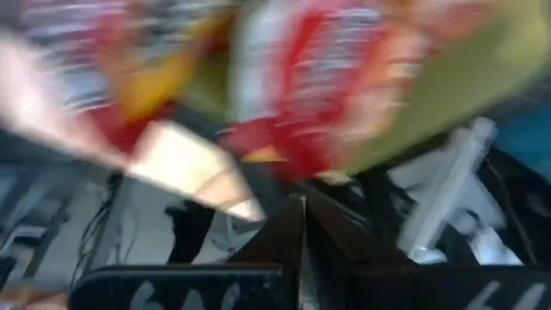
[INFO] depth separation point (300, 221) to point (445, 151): 6.8 in
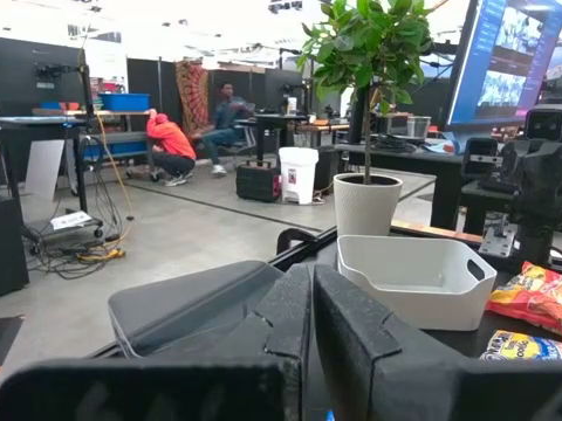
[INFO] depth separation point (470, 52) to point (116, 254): 70.3 in
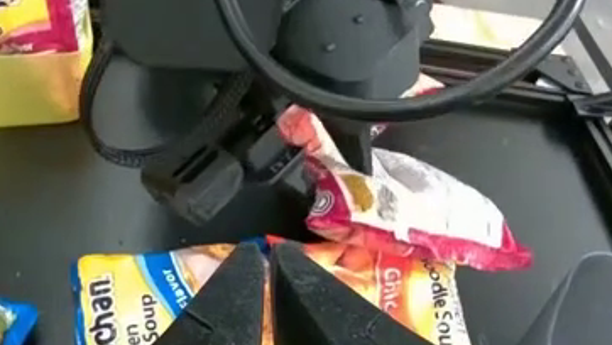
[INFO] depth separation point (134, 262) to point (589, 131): 8.3 in
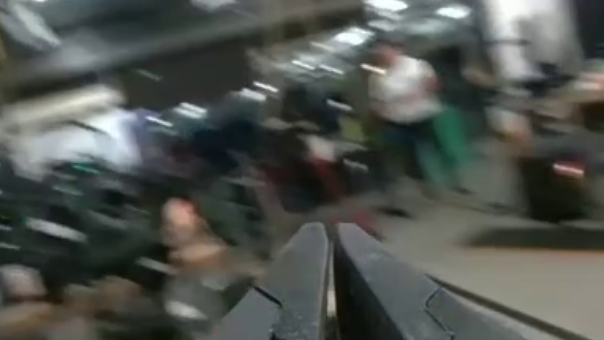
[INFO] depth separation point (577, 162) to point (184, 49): 20.1 in
